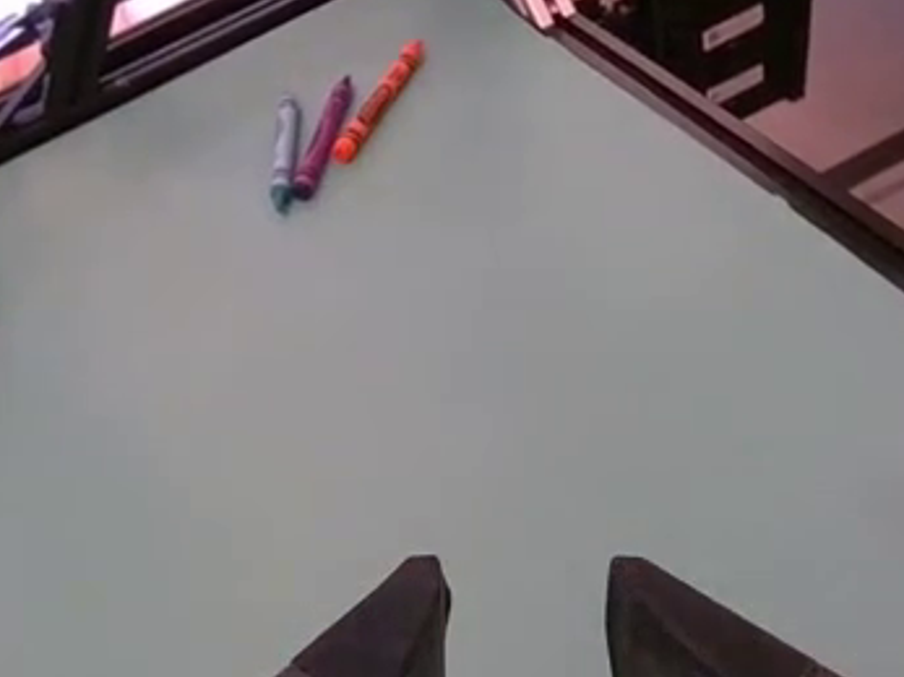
how far left-right is the teal-tipped crayon located at (280, 188) relative to the hand
No need to be exact.

left by 0.08 m

Q: in the gripper's frame, how should the end effector translate to align with the purple crayon located at (339, 102)? No need to be exact.

left by 0.06 m and up by 0.07 m

Measure how far the teal-tipped crayon located at (280, 188) sits above or below the gripper's centerline in the wrist view. No need to be exact.

up by 0.04 m

find the forward offset of the purple crayon located at (339, 102) from the fingertips along the approach axis
No need to be exact.

0.32 m

